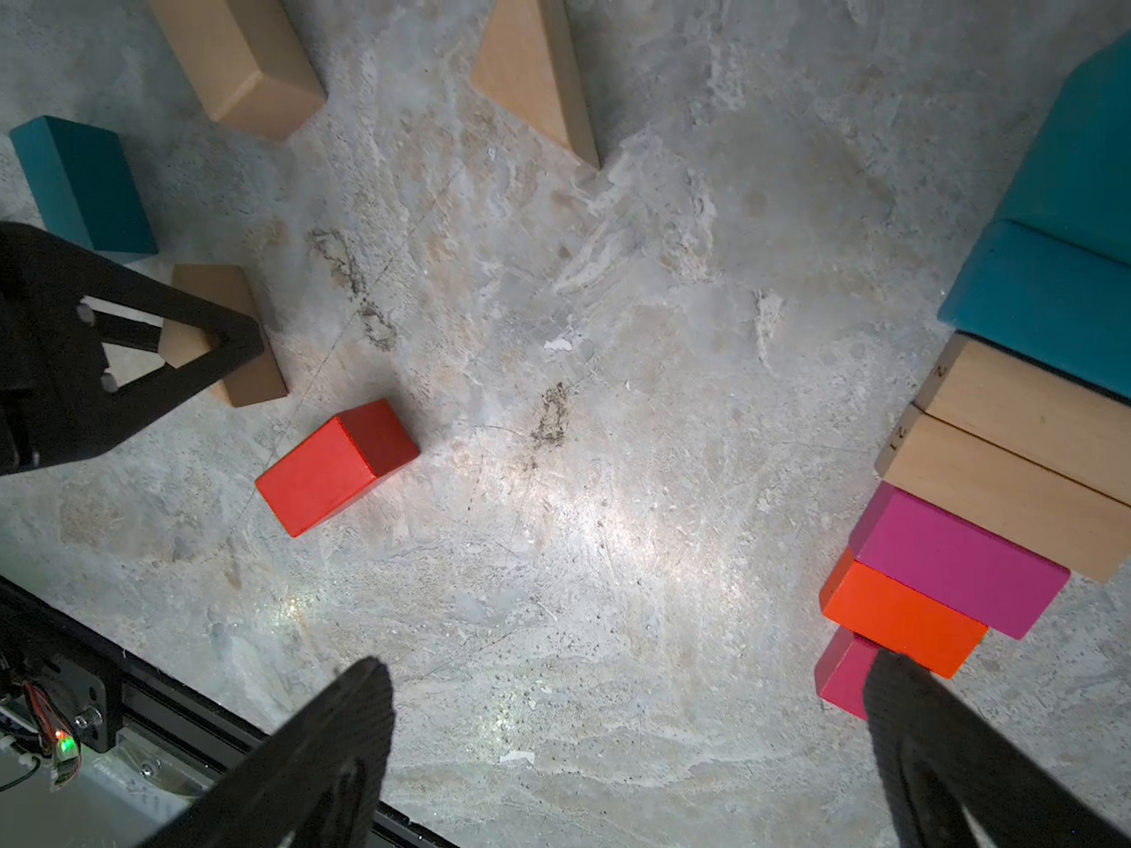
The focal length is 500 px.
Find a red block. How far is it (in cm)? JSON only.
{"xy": [359, 448], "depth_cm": 20.0}
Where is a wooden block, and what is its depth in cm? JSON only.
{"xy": [236, 44], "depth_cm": 17.5}
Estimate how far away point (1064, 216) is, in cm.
13.3
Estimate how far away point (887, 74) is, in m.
0.157
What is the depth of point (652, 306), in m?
0.188
